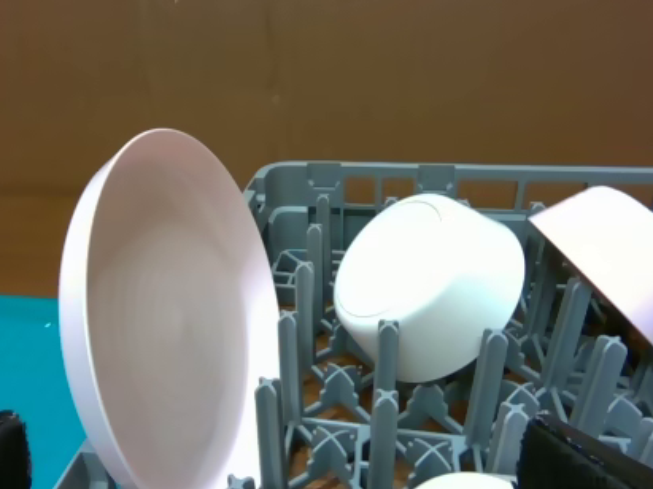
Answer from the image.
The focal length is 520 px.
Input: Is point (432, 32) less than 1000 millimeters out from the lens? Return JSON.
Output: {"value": true}
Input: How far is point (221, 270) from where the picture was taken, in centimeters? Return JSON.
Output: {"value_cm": 30.0}
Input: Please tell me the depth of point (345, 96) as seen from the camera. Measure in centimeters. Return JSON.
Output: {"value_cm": 56.9}
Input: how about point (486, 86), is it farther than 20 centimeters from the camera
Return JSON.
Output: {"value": true}
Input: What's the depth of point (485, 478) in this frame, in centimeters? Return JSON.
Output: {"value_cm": 15.5}
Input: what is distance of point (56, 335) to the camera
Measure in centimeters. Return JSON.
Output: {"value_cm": 39.6}
